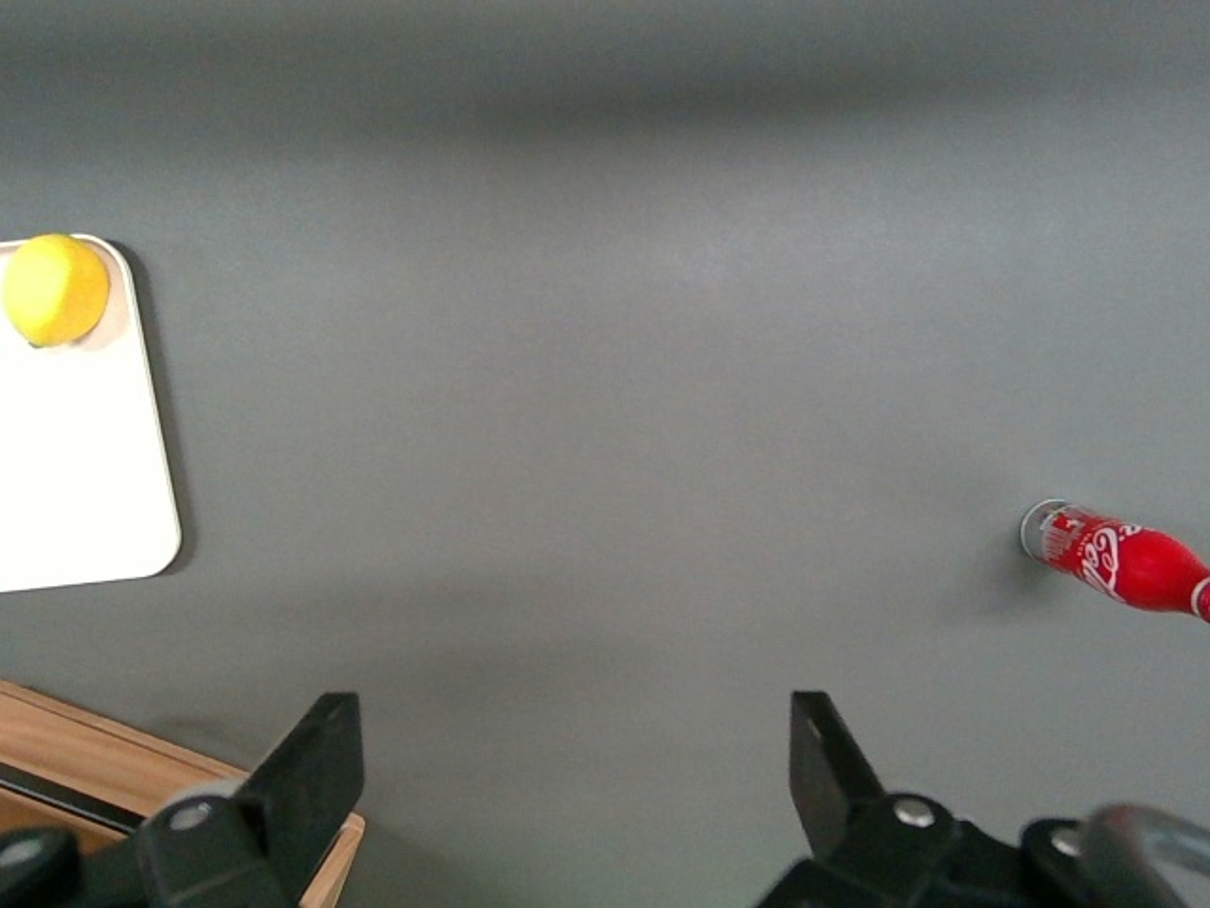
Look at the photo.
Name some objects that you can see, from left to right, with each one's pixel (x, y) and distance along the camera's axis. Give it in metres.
1. yellow lemon: [55, 288]; 0.509 m
2. white cutting board: [87, 496]; 0.569 m
3. brown wooden box: [127, 768]; 0.537 m
4. red coca-cola bottle: [1139, 566]; 0.454 m

